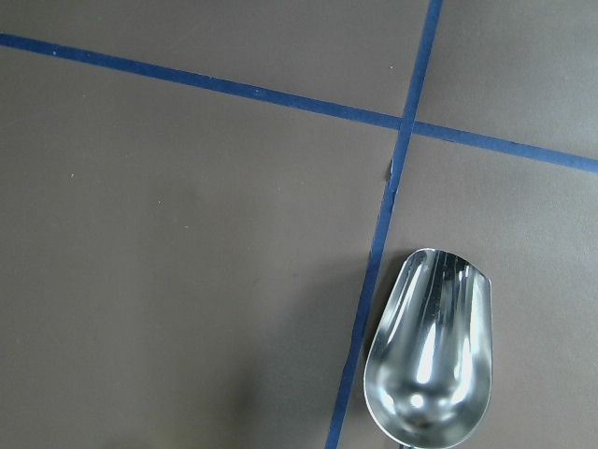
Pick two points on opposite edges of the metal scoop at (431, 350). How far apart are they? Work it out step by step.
Physical size ≈ 9.6 cm
Endpoints: (377, 332), (491, 370)
Size in pixels = √((491 - 377)² + (370 - 332)²) = 120 px
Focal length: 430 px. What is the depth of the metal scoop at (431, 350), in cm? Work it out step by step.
Depth = focal length · physical size / size in pixels = 430 · 9.6 / 120 = 34.4 cm
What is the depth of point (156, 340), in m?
0.37
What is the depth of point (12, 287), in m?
0.36
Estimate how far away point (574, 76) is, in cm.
34.5
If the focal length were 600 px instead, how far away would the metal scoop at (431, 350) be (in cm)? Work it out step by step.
Depth = focal length · physical size / size in pixels = 600 · 9.6 / 120 = 48.0 cm
